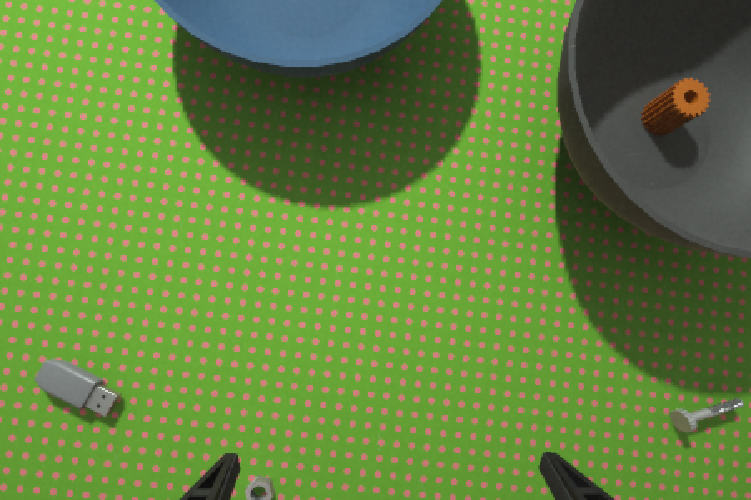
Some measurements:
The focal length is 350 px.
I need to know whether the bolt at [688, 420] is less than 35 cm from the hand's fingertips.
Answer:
Yep
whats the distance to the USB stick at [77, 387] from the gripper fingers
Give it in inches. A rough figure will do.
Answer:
Roughly 7 in.
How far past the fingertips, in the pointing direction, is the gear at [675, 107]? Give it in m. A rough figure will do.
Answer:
0.14 m along the approach axis.
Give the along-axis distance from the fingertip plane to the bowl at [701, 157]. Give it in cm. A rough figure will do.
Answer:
Around 14 cm to go.
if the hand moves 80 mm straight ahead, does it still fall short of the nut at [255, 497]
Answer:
Nope
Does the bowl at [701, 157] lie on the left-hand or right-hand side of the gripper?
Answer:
It's right for the bowl at [701, 157].
